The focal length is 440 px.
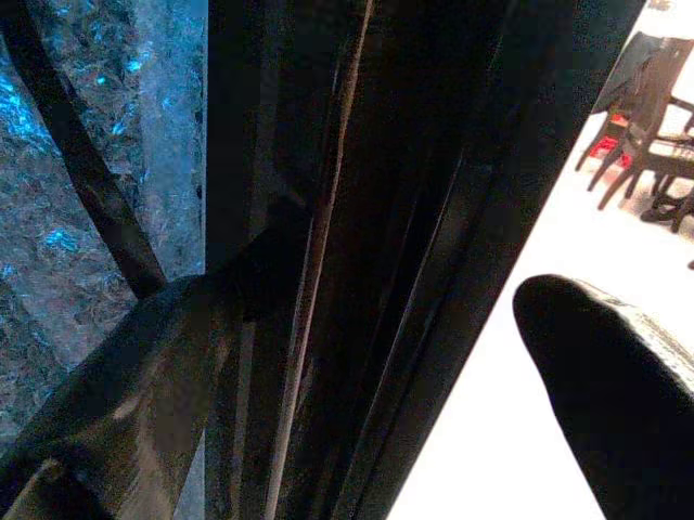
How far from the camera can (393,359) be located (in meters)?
0.12

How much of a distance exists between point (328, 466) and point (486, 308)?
0.09 m

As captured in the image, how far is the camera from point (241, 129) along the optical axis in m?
0.09

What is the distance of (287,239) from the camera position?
0.10 meters

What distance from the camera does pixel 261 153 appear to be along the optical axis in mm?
88

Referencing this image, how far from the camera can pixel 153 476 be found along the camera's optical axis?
0.06m

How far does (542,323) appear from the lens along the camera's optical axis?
0.09 meters

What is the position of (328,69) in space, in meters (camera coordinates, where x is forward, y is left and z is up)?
(0.078, 0.003, 0.033)

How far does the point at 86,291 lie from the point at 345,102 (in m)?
0.09

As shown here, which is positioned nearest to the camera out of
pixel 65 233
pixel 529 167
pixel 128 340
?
pixel 128 340

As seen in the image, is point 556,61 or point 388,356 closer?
point 556,61

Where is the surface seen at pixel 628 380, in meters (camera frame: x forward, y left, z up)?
(0.070, -0.046, -0.020)

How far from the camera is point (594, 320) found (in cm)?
7.7

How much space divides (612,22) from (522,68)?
0.01 meters

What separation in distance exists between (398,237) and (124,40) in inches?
2.73

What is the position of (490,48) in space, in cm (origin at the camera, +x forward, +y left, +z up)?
(7.6, -2.5, 3.6)

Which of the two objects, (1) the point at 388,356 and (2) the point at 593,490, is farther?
(1) the point at 388,356

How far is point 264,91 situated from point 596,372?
0.08m

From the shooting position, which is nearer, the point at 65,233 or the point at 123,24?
the point at 123,24

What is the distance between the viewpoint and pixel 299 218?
9.5cm

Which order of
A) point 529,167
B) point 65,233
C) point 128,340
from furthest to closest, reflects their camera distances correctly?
1. point 65,233
2. point 529,167
3. point 128,340

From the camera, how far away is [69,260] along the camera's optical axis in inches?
4.38

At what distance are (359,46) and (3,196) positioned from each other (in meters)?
0.09
